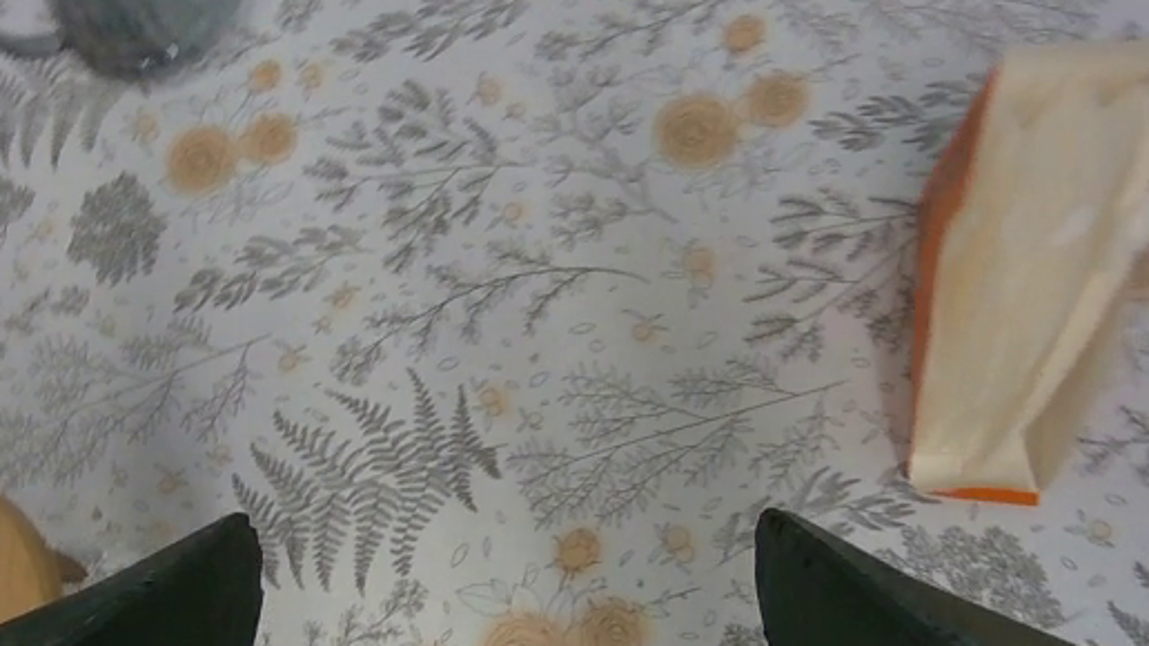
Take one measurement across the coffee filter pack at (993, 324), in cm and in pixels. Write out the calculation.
Real size: about 17.3 cm
Opposite edges: (921, 490), (1118, 43)
Apparent size = sqrt((1118 - 921)^2 + (490 - 43)^2) = 488 px
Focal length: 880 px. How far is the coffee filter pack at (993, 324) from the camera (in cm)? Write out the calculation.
Depth = focal length * real size / apparent size = 880 * 17.3 / 488 = 31.2 cm
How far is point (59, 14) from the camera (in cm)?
44.2
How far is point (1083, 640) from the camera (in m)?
0.357
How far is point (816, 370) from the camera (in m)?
0.394
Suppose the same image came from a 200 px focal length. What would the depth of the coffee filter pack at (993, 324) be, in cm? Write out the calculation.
Depth = focal length * real size / apparent size = 200 * 17.3 / 488 = 7.1 cm
